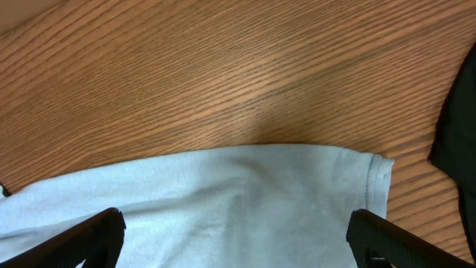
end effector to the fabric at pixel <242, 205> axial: 105 mm
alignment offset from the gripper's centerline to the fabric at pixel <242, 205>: right by 5 mm, down by 84 mm
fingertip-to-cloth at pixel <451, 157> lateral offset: right by 174 mm
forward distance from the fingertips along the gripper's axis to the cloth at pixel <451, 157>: 97 mm
